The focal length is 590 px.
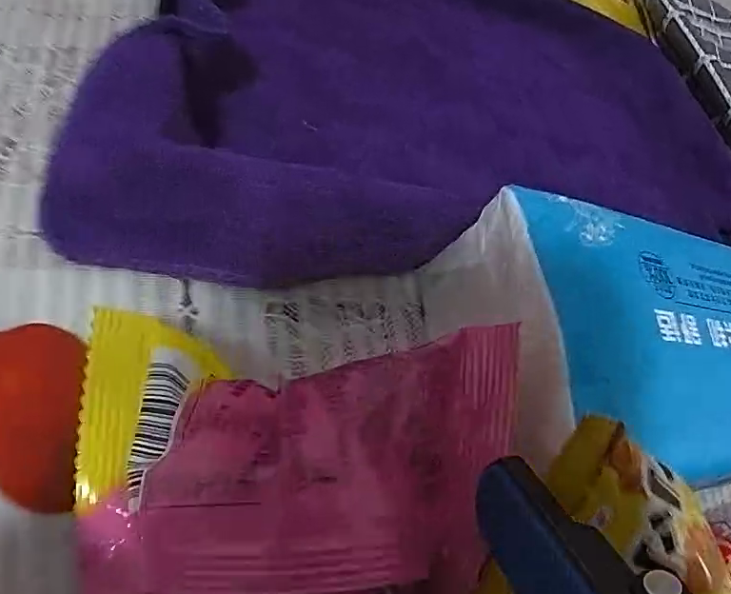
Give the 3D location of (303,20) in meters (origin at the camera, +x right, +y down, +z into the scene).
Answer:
(-0.025, -0.131, 0.255)

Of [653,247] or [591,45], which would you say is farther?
[591,45]

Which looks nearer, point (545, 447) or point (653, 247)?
point (545, 447)

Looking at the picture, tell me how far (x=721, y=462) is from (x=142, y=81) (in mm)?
198

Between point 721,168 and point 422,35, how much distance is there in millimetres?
200

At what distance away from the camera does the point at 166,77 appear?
155 mm

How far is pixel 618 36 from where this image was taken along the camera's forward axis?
1.150 feet

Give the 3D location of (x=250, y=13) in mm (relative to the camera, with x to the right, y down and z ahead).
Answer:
(-48, -130, 243)

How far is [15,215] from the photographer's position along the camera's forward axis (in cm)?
15.3

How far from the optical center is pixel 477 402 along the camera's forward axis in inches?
4.67

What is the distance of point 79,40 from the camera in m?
0.202

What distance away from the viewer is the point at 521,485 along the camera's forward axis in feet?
0.332

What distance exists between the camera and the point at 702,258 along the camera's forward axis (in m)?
0.176

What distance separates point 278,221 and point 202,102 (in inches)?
2.25

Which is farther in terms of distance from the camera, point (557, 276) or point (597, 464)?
point (557, 276)

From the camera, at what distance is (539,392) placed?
5.39 inches

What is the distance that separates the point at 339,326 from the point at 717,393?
11.9cm

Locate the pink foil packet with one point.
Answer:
(292,488)
